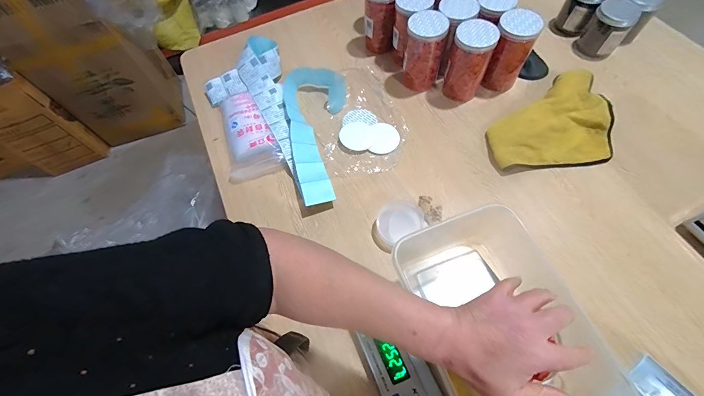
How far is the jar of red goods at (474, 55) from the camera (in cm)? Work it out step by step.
Edge pixels: (484, 19), (451, 100)
Real span: about 19.2 cm
Apparent span = sqrt((484 - 451)^2 + (100 - 19)^2) = 87 px
Focal length: about 310 px
Distance = focal length * real span / apparent span = 310 * 19.2 / 87 = 68.4 cm
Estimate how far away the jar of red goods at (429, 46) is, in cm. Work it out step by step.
Edge pixels: (431, 9), (416, 92)
Real span: about 19.2 cm
Apparent span = sqrt((431 - 416)^2 + (92 - 9)^2) = 84 px
Distance = focal length * real span / apparent span = 310 * 19.2 / 84 = 70.9 cm
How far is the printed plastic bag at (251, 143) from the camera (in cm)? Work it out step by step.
Edge pixels: (235, 94), (258, 177)
Real span: about 20.0 cm
Apparent span = sqrt((258 - 235)^2 + (177 - 94)^2) = 86 px
Distance = focal length * real span / apparent span = 310 * 20.0 / 86 = 72.1 cm
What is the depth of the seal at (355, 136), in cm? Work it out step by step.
Edge pixels: (338, 136), (372, 136)
Real span: about 7.8 cm
Apparent span = 372 - 338 = 34 px
Distance = focal length * real span / apparent span = 310 * 7.8 / 34 = 71.1 cm
